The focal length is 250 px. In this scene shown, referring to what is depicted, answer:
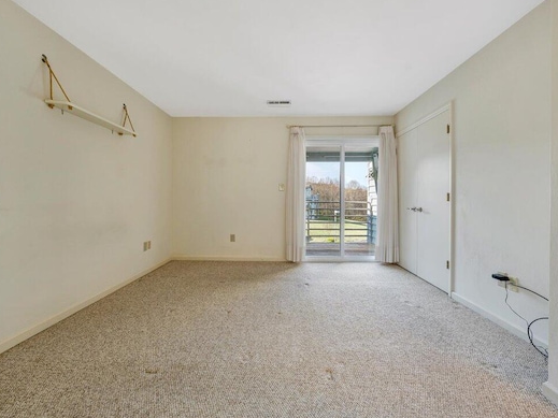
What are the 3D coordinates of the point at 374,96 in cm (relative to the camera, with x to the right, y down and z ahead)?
(129, -153, 340)

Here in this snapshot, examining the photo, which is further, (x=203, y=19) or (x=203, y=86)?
(x=203, y=86)

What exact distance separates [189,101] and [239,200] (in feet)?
5.53

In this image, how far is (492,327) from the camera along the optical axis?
7.08 ft

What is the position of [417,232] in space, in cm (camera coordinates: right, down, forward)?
(193, 32, 356)

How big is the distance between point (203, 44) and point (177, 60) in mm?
447

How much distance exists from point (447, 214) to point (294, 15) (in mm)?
2542

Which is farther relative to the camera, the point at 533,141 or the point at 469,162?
the point at 469,162

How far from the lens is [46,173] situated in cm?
204

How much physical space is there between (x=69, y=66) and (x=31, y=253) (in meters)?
1.67

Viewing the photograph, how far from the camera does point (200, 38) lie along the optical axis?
2.17 meters

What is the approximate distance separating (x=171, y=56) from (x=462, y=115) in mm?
3003

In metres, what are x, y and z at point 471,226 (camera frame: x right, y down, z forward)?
(1.88, 0.16, 2.50)

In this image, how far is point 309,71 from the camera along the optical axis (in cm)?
274

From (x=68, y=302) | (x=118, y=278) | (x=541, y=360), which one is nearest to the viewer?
(x=541, y=360)

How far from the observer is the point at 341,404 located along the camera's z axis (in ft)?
4.39

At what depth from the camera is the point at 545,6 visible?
5.79ft

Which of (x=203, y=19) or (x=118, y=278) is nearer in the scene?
(x=203, y=19)

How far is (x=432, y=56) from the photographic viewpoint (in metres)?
2.44

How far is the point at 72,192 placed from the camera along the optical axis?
7.56 feet

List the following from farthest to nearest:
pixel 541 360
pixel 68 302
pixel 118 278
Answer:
pixel 118 278
pixel 68 302
pixel 541 360

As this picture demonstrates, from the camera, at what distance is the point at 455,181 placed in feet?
8.88

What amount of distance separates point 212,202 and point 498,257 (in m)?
3.74
